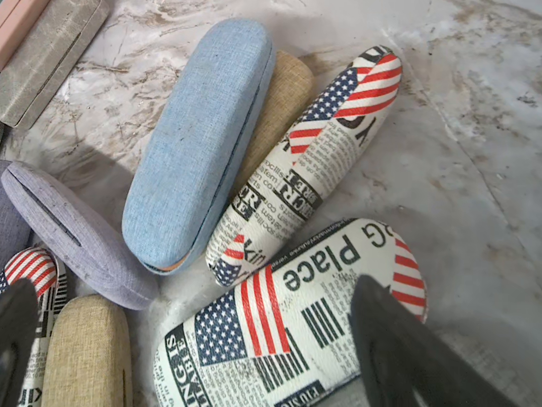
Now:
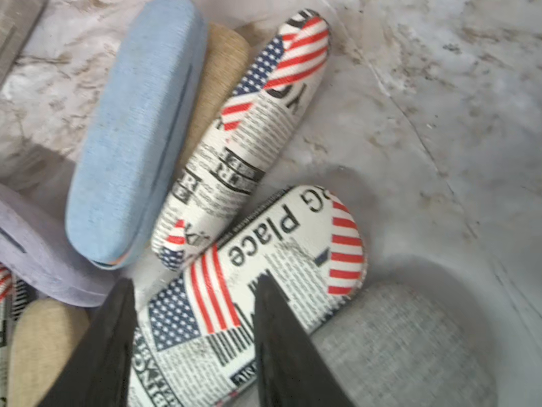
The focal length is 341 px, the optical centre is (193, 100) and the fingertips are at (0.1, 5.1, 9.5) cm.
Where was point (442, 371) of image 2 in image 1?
out of view
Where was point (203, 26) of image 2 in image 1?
[272, 51]
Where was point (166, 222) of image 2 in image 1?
[225, 235]
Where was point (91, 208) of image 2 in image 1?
[151, 211]
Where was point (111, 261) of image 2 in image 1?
[165, 266]
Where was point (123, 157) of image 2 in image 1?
[187, 166]
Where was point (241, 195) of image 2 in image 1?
[299, 220]
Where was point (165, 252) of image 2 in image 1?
[221, 265]
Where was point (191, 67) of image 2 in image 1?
[258, 88]
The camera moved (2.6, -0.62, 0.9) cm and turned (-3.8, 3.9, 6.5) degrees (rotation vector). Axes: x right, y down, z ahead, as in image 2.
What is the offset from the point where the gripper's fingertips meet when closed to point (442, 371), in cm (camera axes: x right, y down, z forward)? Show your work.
Same point in image 1: out of view, so can't triangulate
Depth ≈ 14.4 cm
Right of the camera ≈ 10.6 cm
Down from the camera ≈ 10.7 cm
Offset = (right, down, depth) - fingertips = (10.6, 10.7, 14.4) - (0.1, 5.1, 9.5) = (10.5, 5.6, 4.9) cm
Would the fingertips close on that exact spot? no
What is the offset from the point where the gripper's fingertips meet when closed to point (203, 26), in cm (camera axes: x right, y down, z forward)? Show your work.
Same point in image 1: (272, 51)
Lens distortion: small
Corrected for the turn = (272, 51) rotated by (3.8, -3.9, -6.5) degrees = (241, 21)
Parallax in x = 241 - 203 = 38 px
Pixels from centre = 241 - 193 = 48 px
Depth = (focal length * move right - pixels from centre * move ahead) / parallax = (341 * 2.6 - 48 * 0.9) / 38 = (886.6 - 43.2) / 38 = 843.4 / 38 = 22.2 cm
Right of the camera ≈ 0.7 cm
Down from the camera ≈ -4.5 cm
Offset = (right, down, depth) - fingertips = (0.7, -4.5, 22.2) - (0.1, 5.1, 9.5) = (0.6, -9.6, 12.7) cm
Would the fingertips close on that exact spot? no
